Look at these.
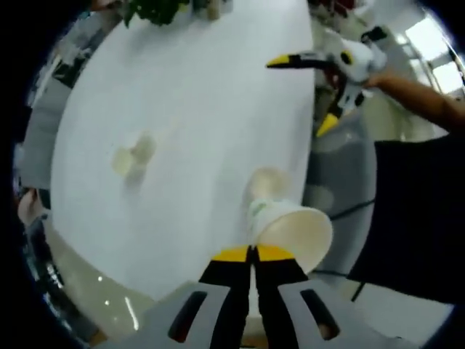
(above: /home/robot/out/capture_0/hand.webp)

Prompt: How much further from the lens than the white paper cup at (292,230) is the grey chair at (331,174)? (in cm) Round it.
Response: 28

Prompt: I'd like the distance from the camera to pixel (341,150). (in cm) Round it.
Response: 37

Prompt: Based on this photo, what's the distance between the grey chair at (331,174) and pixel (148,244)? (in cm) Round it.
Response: 56

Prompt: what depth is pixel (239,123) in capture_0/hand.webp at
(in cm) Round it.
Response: 38

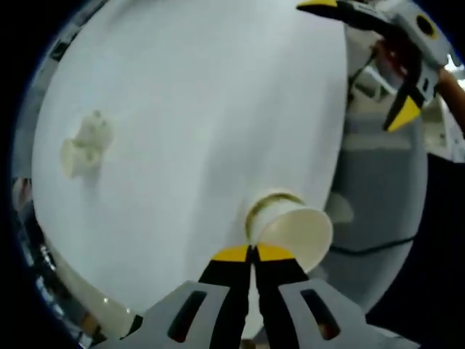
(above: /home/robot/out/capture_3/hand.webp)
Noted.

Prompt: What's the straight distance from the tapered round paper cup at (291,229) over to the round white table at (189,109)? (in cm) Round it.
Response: 21

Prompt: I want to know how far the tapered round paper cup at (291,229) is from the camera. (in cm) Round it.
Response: 11

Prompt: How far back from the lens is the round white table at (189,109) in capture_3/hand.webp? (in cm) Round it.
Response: 21

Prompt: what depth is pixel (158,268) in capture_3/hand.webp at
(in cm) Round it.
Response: 23

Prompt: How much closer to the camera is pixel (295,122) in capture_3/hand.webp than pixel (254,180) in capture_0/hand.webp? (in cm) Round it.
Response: 6

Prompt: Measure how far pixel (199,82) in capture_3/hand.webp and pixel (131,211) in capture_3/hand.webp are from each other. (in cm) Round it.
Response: 25

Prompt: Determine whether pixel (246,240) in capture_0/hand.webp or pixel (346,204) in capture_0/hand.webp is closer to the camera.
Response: pixel (346,204) in capture_0/hand.webp

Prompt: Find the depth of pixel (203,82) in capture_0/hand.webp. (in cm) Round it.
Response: 37

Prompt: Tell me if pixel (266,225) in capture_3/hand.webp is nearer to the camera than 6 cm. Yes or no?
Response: No.

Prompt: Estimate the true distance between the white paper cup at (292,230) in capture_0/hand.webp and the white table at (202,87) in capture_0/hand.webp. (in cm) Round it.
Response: 43

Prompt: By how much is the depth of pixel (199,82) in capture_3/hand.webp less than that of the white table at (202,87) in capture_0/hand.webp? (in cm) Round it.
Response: 16

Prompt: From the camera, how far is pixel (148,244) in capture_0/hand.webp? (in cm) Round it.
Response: 35

